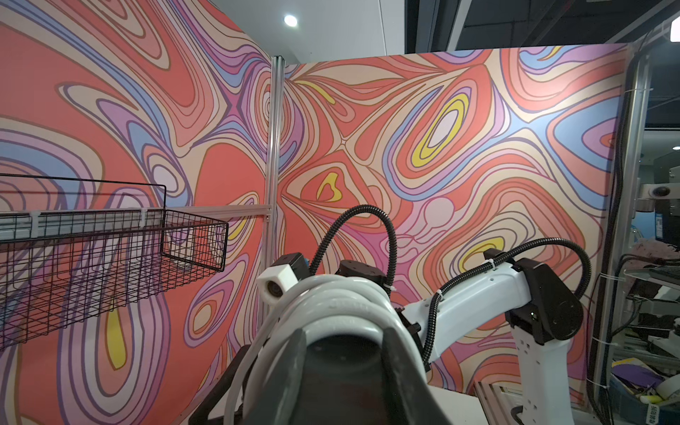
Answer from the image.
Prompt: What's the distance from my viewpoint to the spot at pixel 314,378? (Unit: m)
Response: The camera is 0.073 metres from the spot at pixel 314,378.

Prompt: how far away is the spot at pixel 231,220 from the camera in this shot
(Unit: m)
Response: 0.710 metres or so.

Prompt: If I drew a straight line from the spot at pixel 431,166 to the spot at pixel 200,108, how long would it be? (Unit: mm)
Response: 655 millimetres or so.

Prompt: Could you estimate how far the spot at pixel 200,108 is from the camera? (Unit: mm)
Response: Approximately 589 millimetres.

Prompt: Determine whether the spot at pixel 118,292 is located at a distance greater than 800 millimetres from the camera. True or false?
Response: False

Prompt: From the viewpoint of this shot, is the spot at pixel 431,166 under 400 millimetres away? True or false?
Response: False

